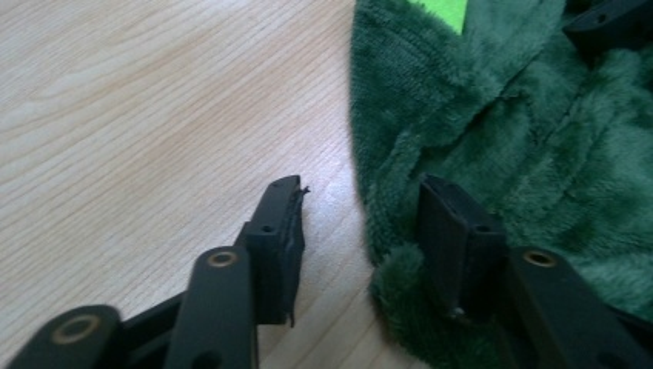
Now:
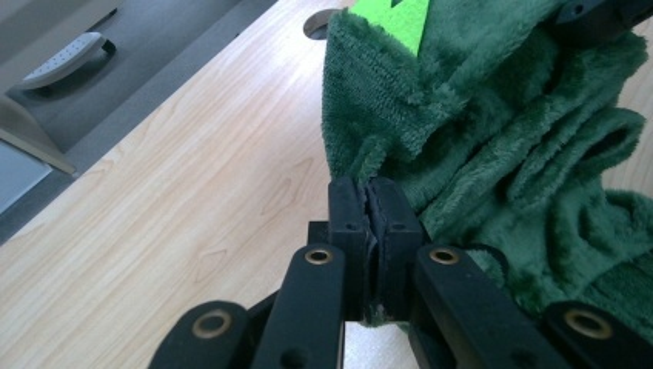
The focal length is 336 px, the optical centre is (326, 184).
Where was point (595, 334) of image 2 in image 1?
on the gripper
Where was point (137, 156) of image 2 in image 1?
out of view
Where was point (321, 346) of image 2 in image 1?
on the gripper
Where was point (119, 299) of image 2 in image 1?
out of view
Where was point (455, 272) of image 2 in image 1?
on the gripper
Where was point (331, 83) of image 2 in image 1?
moved
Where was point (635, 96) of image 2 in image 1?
out of view
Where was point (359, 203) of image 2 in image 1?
on the gripper
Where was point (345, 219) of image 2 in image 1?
on the gripper
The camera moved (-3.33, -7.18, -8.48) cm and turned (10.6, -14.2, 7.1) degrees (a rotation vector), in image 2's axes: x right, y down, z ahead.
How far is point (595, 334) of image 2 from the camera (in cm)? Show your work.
Match in image 1: it moves with the camera, so can't triangulate
Estimated depth ≈ 5.3 cm
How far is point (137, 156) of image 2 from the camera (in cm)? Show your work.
Match in image 1: out of view, so can't triangulate
Estimated depth ≈ 32.6 cm
